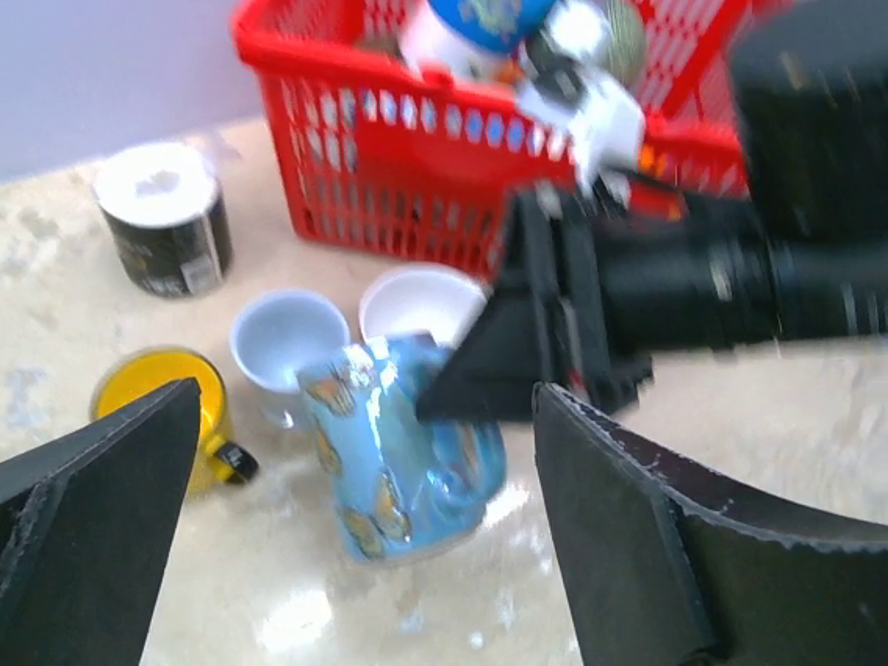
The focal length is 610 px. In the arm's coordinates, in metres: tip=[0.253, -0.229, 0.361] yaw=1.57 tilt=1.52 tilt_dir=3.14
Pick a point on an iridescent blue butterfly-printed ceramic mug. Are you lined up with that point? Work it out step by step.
Iridescent blue butterfly-printed ceramic mug: at (413, 485)
Going straight down, the gripper lands at: (335, 643)
Error right in the picture ≈ 0.031 m
Error up in the picture ≈ 0.038 m
Picture right, in the arm's axes = (cos(yaw), sin(yaw)) = (cos(1.57), sin(1.57)) = (0.001, 1.000)
Picture up, in the arm's axes = (-sin(yaw), cos(yaw)) = (-1.000, 0.001)
Move = error right × picture right + error up × picture up = 0.031 × (0.001, 1.000) + 0.038 × (-1.000, 0.001) = (-0.038, 0.031) m
Target = tip + move = (0.253, -0.229) + (-0.038, 0.031) = (0.215, -0.198) m
Length of the move = √((-0.038)² + 0.031²) = 0.049 m
Lined up (within 0.02 m)? 0.049 ≥ 0.02, so no
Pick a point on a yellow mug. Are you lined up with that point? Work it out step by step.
Yellow mug: at (222, 461)
Going straight down, the gripper lands at: (335, 643)
Error right in the picture ≈ -0.082 m
Error up in the picture ≈ 0.095 m
Picture right, in the arm's axes = (cos(yaw), sin(yaw)) = (cos(1.57), sin(1.57)) = (0.001, 1.000)
Picture up, in the arm's axes = (-sin(yaw), cos(yaw)) = (-1.000, 0.001)
Move = error right × picture right + error up × picture up = -0.082 × (0.001, 1.000) + 0.095 × (-1.000, 0.001) = (-0.095, -0.082) m
Target = tip + move = (0.253, -0.229) + (-0.095, -0.082) = (0.158, -0.311) m
Length of the move = √((-0.095)² + (-0.082)²) = 0.125 m
Lined up (within 0.02 m)? 0.125 ≥ 0.02, so no
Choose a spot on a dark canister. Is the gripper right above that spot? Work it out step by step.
Dark canister: at (157, 189)
Going straight down, the gripper lands at: (335, 643)
Error right in the picture ≈ -0.168 m
Error up in the picture ≈ 0.311 m
Picture right, in the arm's axes = (cos(yaw), sin(yaw)) = (cos(1.57), sin(1.57)) = (0.001, 1.000)
Picture up, in the arm's axes = (-sin(yaw), cos(yaw)) = (-1.000, 0.001)
Move = error right × picture right + error up × picture up = -0.168 × (0.001, 1.000) + 0.311 × (-1.000, 0.001) = (-0.311, -0.168) m
Target = tip + move = (0.253, -0.229) + (-0.311, -0.168) = (-0.058, -0.397) m
Length of the move = √((-0.311)² + (-0.168)²) = 0.353 m
Lined up (within 0.02 m)? 0.353 ≥ 0.02, so no
